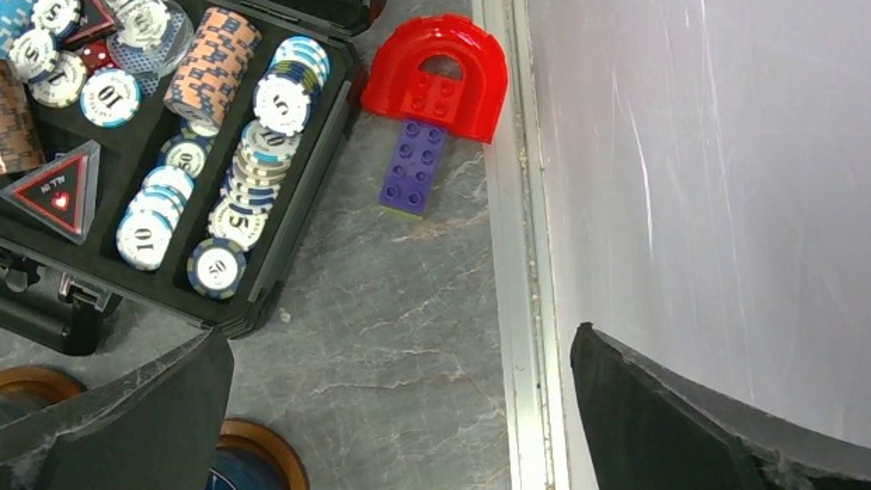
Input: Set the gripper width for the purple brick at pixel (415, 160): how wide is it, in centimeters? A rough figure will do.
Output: about 3 cm
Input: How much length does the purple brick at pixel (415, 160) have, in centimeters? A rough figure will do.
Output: about 6 cm
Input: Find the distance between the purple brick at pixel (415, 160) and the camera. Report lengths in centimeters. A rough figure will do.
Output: about 42 cm
